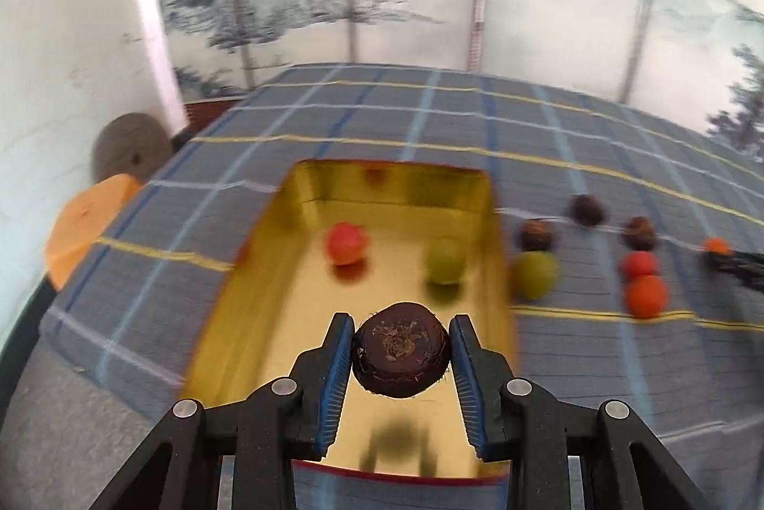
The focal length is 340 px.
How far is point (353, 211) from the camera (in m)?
0.31
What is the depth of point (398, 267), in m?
0.27
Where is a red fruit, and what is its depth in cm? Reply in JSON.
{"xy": [347, 244], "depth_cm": 25.2}
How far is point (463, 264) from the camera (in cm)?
23.9
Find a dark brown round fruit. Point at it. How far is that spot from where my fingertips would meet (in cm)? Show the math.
Where the fingertips would meet: at (398, 322), depth ~ 13.1 cm
Dark brown round fruit: at (401, 349), depth ~ 10.1 cm
Ahead = object depth - fingertip depth = 10.1 - 13.1 = -3.0 cm
Right of the fingertips ~ 0.1 cm
Down from the fingertips ~ 0.1 cm
Distance = sqrt(ahead**2 + right**2 + down**2) = sqrt((-3.0)**2 + 0.1**2 + 0.1**2) = 3.0 cm
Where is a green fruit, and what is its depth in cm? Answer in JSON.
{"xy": [445, 260], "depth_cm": 23.6}
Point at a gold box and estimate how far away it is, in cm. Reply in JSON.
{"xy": [246, 281], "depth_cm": 21.8}
